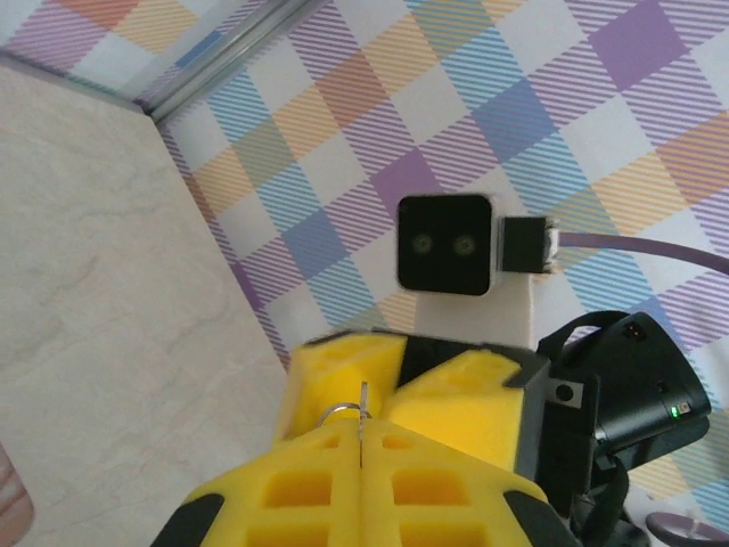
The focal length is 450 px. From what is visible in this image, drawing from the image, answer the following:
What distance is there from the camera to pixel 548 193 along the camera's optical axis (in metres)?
0.64

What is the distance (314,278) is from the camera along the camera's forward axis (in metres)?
0.74

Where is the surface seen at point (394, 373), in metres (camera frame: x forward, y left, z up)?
(0.158, -0.013, -0.035)

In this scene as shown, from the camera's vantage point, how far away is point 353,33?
68.9cm

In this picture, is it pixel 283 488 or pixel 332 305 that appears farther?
pixel 332 305

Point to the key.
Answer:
(362, 401)

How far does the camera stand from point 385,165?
69.3 centimetres

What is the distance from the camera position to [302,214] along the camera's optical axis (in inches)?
28.95

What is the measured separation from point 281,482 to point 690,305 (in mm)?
702

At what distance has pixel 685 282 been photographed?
597mm

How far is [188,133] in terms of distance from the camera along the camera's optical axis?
0.78m

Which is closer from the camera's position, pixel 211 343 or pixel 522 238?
pixel 522 238

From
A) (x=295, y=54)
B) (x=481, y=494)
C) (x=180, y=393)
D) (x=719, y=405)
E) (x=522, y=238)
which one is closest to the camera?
(x=481, y=494)

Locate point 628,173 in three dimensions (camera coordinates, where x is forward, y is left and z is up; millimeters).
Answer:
(609, -372, 139)

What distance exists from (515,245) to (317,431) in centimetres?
12.0

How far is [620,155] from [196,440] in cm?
64.6

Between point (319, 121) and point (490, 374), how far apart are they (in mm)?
657

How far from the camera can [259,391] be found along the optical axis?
610 mm
